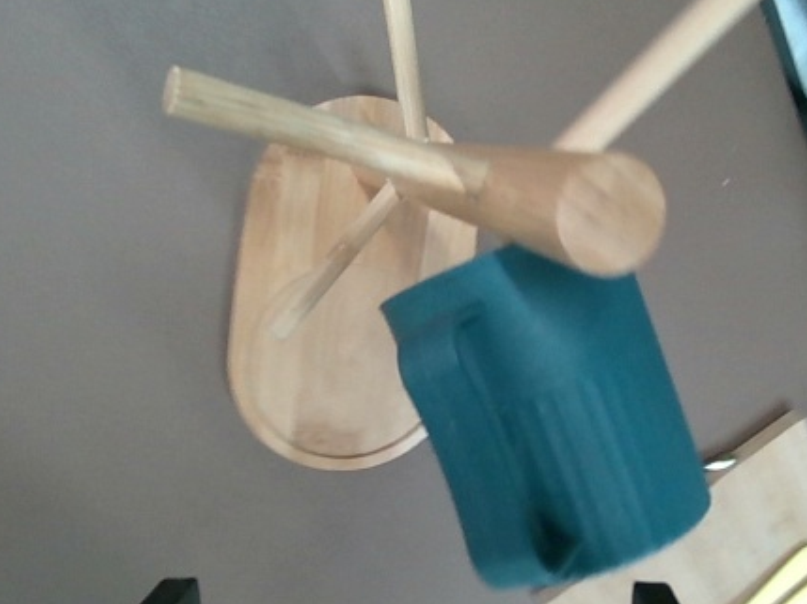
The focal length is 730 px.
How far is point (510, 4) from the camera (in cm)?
41.0
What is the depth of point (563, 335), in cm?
20.0
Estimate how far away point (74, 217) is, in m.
0.376
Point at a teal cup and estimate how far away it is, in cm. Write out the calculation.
Pixel: (537, 379)
Edges: (492, 254), (605, 571)
Span in pixels = √((605 − 492)² + (571 − 254)²) = 337 px
Physical span ≈ 9.3 cm
Depth = focal length × physical span / span in pixels = 730 × 9.3 / 337 = 20.1 cm
